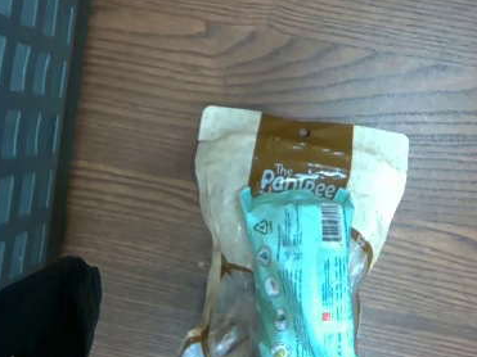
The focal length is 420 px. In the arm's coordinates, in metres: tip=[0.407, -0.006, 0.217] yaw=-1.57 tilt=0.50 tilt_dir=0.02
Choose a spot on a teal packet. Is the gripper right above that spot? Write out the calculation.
Teal packet: pixel (297, 221)
Where the gripper would land: (294, 196)
Error right in the image ≈ 0.002 m
Error up in the image ≈ -0.015 m
Image right, in the arm's axes = (cos(yaw), sin(yaw)) = (cos(-1.57), sin(-1.57)) = (0.001, -1.000)
Image up, in the arm's axes = (-sin(yaw), cos(yaw)) = (1.000, 0.001)
Move = error right × image right + error up × image up = 0.002 × (0.001, -1.000) + (-0.015) × (1.000, 0.001) = (-0.015, -0.002) m
Target = tip + move = (0.407, -0.006) + (-0.015, -0.002) = (0.392, -0.008) m
Length of the move = √((-0.015)² + (-0.002)²) = 0.015 m
Lined up (within 0.02 m)? 0.015 < 0.02, so yes
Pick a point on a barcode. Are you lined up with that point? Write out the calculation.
Barcode: pixel (332, 209)
Where the gripper would land: (294, 196)
Error right in the image ≈ 0.024 m
Error up in the image ≈ -0.008 m
Image right, in the arm's axes = (cos(yaw), sin(yaw)) = (cos(-1.57), sin(-1.57)) = (0.001, -1.000)
Image up, in the arm's axes = (-sin(yaw), cos(yaw)) = (1.000, 0.001)
Move = error right × image right + error up × image up = 0.024 × (0.001, -1.000) + (-0.008) × (1.000, 0.001) = (-0.008, -0.024) m
Target = tip + move = (0.407, -0.006) + (-0.008, -0.024) = (0.399, -0.030) m
Length of the move = √((-0.008)² + (-0.024)²) = 0.025 m
Lined up (within 0.02 m)? 0.025 ≥ 0.02, so no
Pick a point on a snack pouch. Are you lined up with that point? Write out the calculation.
Snack pouch: pixel (306, 165)
Where the gripper would land: (294, 196)
Error right in the image ≈ 0.008 m
Error up in the image ≈ 0.021 m
Image right, in the arm's axes = (cos(yaw), sin(yaw)) = (cos(-1.57), sin(-1.57)) = (0.001, -1.000)
Image up, in the arm's axes = (-sin(yaw), cos(yaw)) = (1.000, 0.001)
Move = error right × image right + error up × image up = 0.008 × (0.001, -1.000) + 0.021 × (1.000, 0.001) = (0.021, -0.008) m
Target = tip + move = (0.407, -0.006) + (0.021, -0.008) = (0.428, -0.014) m
Length of the move = √(0.021² + (-0.008)²) = 0.022 m
Lined up (within 0.02 m)? 0.022 ≥ 0.02, so no
